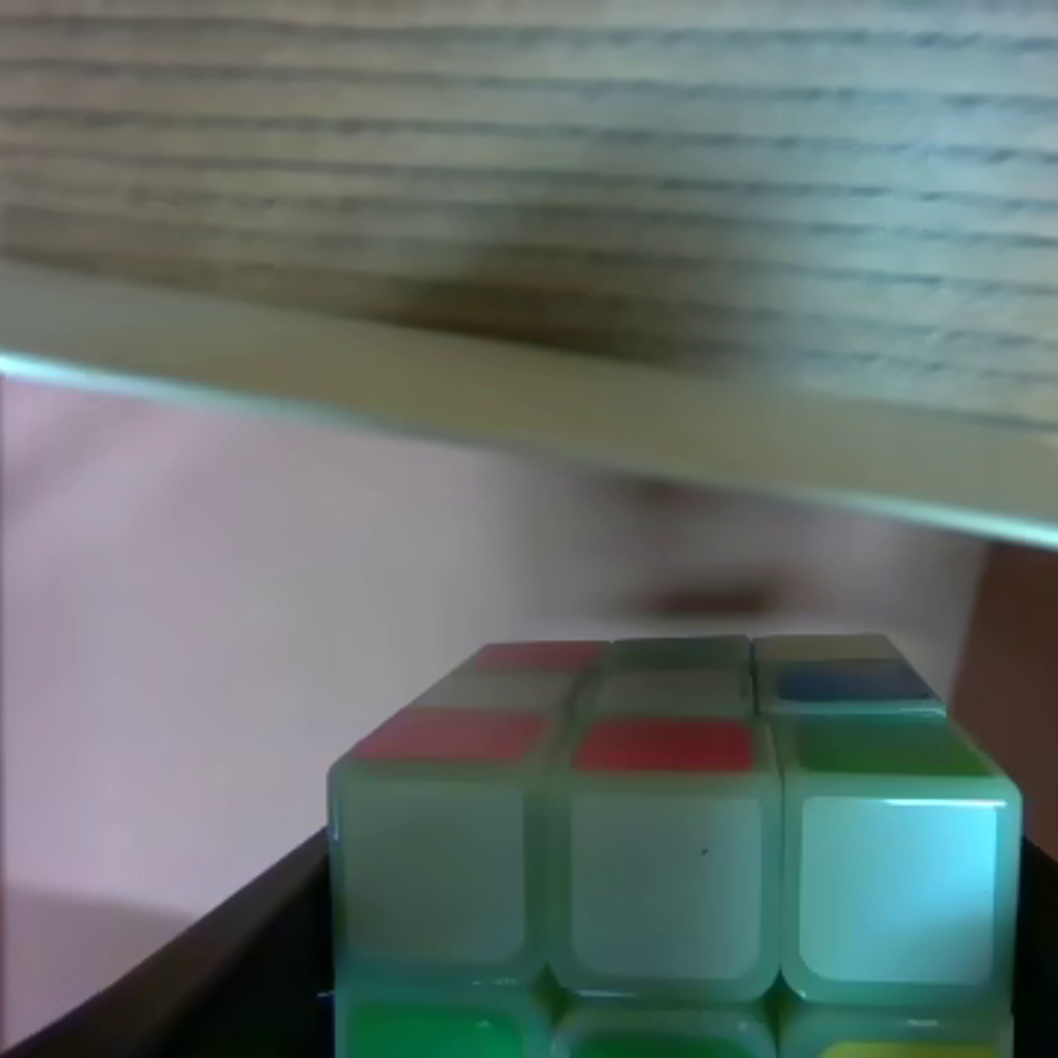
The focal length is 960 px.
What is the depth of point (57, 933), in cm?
20.6
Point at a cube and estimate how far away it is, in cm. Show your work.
Location: (668, 783)
Edge pixels: (664, 718), (664, 997)
Apparent span = 997 − 718 = 279 px
Actual span ≈ 2.3 cm
Distance = focal length × actual span ÷ apparent span = 960 × 2.3 ÷ 279 = 7.9 cm
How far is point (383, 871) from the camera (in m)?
0.077
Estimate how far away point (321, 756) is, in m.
0.193
